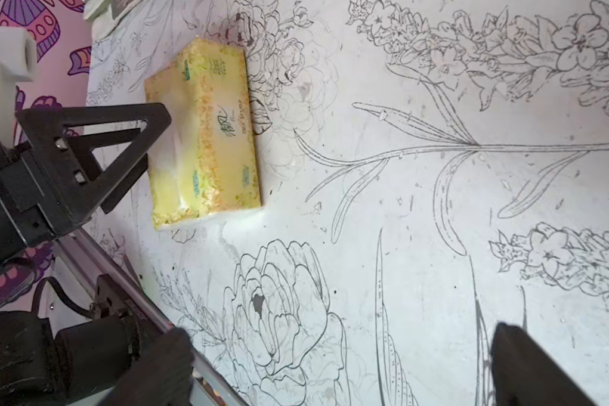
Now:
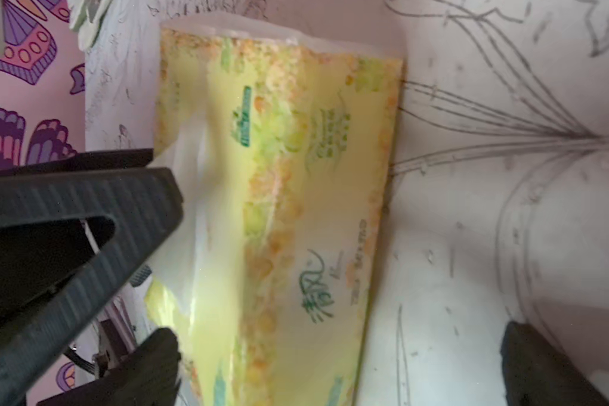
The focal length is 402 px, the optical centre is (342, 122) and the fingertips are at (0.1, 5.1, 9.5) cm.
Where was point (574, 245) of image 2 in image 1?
[466, 192]
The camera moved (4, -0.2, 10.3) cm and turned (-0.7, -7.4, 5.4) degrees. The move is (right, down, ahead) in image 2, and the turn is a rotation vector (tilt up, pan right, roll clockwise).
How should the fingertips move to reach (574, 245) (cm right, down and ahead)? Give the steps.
In image 1: (466, 192)
Lens distortion: small
Corrected for the turn = (466, 192) rotated by (0.7, 7.4, -5.4) degrees = (531, 175)
Shift in y = 175 - 245 = -70 px
Pixels from centre = 175 - 122 = 53 px
Depth = (focal length * move down - pixels from centre * move ahead) / shift = (402 * (-0.2) - 53 * 10.3) / (-70) = (-80.4 - 545.9) / (-70) = -626.3 / (-70) = 8.9 cm
Right of the camera = (x - centre x) * depth / focal length = (574 - 342) * 8.9 / 402 = 5.1 cm
Down from the camera = (y - centre y) * depth / focal length = (245 - 122) * 8.9 / 402 = 2.7 cm
From the fingertips = (right, down, depth) - fingertips = (5.1, 2.7, 8.9) - (0.1, 5.1, 9.5) = (5.0, -2.4, -0.6) cm
If I closed now, would that point be between the fingertips? no
